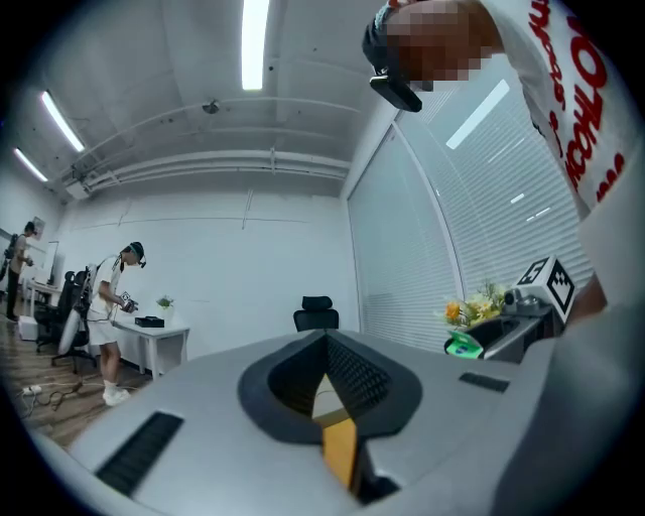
1. Can you tell how far point column 213, row 261 is from the camera (m)? A rough figure will do. Digits only.
1.6
2. What's the camera depth reading for point column 277, row 227 (m)? A rough figure will do. Digits only.
1.9
3. I'm trying to tell which is farther from the camera, point column 343, row 161 or point column 435, row 159.
point column 343, row 161
4. Find the depth of point column 221, row 261. Report lengths in m. A rough figure will do. Digits only.
1.6
5. So how far is point column 213, row 261 from point column 435, row 159 (m)? A rough figure will do. Digits only.
2.2
